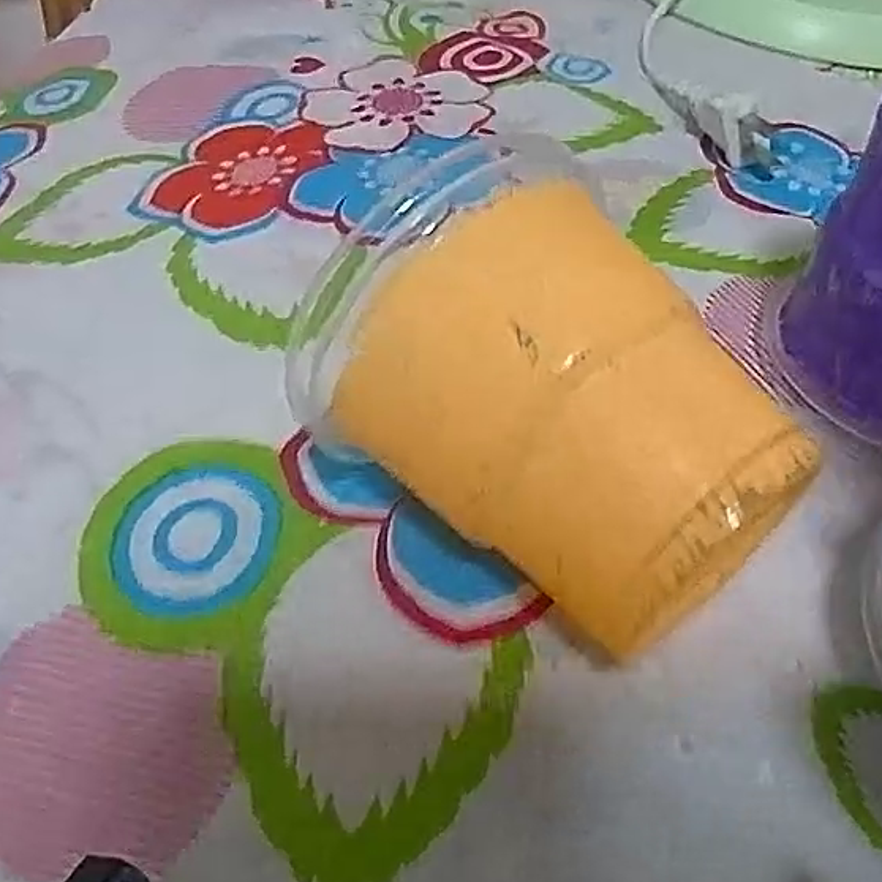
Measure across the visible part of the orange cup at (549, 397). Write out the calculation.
Physical size ≈ 5.8 cm
Opposite edges: (446, 517), (658, 272)
Size in pixels = √((658 − 446)² + (517 − 272)²) = 324 px
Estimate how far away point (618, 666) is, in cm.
18.9
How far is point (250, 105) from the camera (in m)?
0.314
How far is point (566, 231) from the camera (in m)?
0.162
